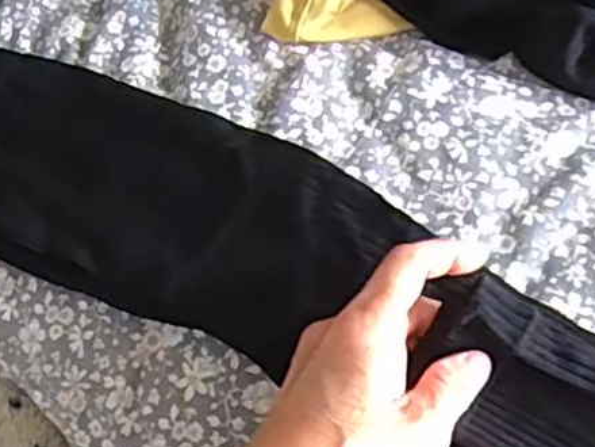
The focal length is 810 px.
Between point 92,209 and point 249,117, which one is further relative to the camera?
point 249,117

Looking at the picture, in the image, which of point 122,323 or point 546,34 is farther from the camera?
point 546,34

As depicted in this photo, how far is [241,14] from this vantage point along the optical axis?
50.1 cm

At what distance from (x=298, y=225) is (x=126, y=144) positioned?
0.11 m

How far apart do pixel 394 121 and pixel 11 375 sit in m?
0.26

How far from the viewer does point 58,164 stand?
434mm

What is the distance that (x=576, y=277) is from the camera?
16.22 inches

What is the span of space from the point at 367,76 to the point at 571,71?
108 millimetres

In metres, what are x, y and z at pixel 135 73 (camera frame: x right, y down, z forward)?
(-0.100, -0.091, 0.482)

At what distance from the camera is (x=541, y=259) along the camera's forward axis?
418 mm

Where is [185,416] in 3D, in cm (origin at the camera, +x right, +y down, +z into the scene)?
(-5.6, 9.5, 39.3)

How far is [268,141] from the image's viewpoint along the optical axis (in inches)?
16.59

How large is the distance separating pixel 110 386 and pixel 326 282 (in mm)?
127

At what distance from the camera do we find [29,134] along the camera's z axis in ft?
1.47

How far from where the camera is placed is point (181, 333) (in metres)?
0.41

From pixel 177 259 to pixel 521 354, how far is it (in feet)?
0.54

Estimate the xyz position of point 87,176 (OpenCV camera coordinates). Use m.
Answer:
(-0.115, -0.025, 0.426)

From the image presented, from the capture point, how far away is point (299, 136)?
1.482ft

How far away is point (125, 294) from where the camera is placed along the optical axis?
40.2cm

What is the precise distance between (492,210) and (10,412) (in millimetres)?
286
